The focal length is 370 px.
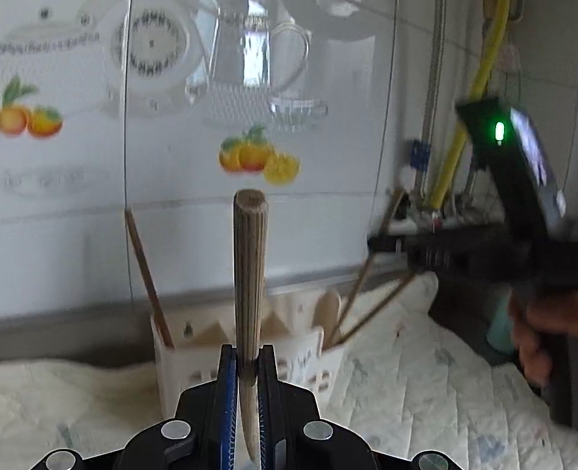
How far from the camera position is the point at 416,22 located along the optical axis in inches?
17.70

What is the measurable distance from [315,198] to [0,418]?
1.523 ft

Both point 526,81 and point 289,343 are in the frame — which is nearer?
point 289,343

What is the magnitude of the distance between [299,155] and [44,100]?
0.932ft

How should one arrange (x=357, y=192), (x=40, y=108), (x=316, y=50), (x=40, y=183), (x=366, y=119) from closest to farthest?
1. (x=40, y=108)
2. (x=40, y=183)
3. (x=316, y=50)
4. (x=366, y=119)
5. (x=357, y=192)

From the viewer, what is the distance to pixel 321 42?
393mm

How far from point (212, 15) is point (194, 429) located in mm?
366

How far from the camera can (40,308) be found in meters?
0.332

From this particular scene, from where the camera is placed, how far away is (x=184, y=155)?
363 millimetres

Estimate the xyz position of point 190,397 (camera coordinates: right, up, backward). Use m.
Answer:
(-0.026, -0.044, -0.093)

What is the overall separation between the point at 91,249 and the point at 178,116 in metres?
0.161

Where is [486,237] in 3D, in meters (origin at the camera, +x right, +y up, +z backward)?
(0.109, 0.000, -0.186)

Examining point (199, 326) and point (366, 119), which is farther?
point (366, 119)

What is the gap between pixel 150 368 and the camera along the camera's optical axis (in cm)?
36.5

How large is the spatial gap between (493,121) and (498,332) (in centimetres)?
53.2

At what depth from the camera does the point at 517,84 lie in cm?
58.4

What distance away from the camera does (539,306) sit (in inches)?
6.63

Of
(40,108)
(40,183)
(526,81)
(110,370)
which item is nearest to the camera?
(40,108)

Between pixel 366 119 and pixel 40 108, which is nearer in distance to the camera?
pixel 40 108

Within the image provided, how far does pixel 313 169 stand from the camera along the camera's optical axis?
45.0 cm

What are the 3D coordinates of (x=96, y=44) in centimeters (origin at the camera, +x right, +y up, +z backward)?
(-17.0, 18.0, -27.8)

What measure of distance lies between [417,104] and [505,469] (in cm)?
49.7

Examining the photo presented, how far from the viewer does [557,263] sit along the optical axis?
156 mm
